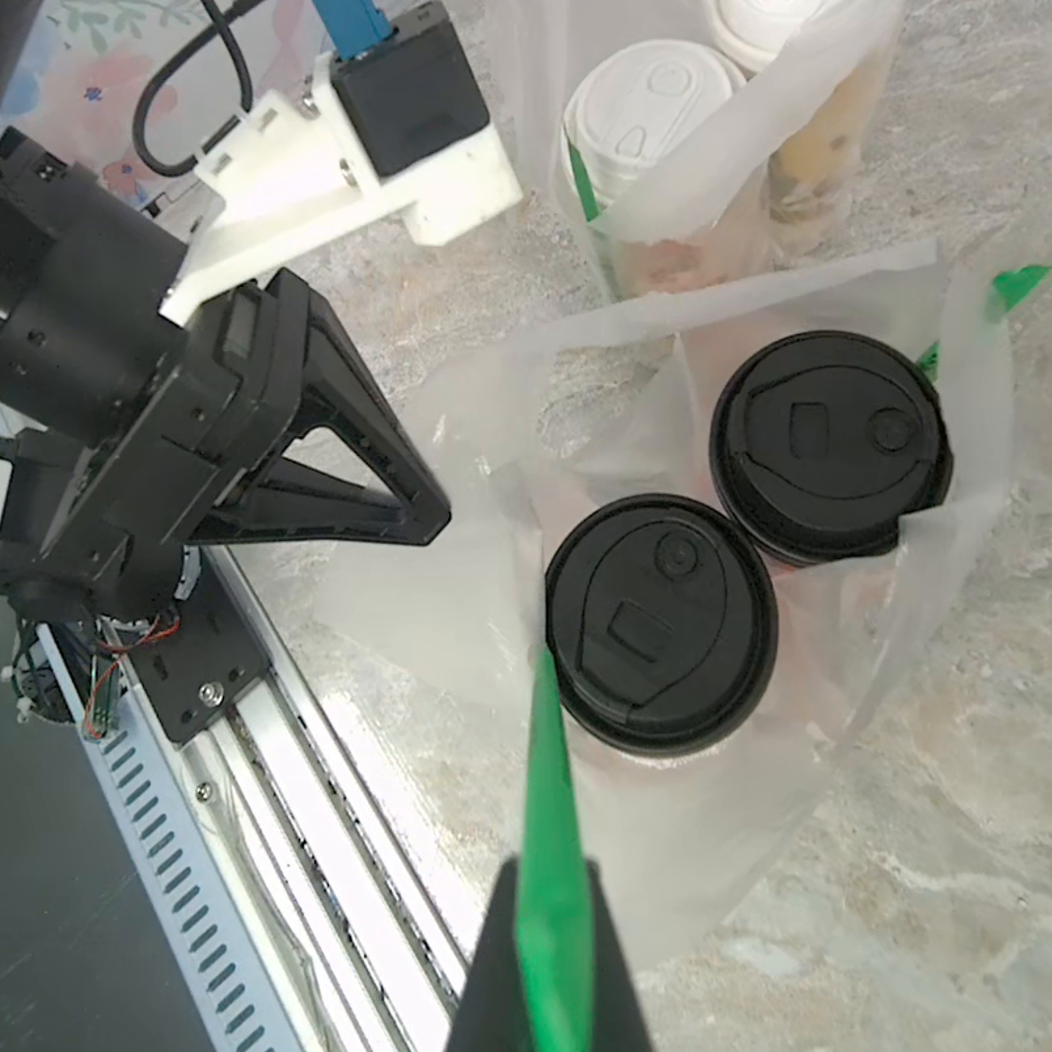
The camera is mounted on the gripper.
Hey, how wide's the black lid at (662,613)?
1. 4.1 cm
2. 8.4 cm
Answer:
2.
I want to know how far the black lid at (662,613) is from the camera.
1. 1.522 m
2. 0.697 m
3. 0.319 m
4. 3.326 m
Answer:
3.
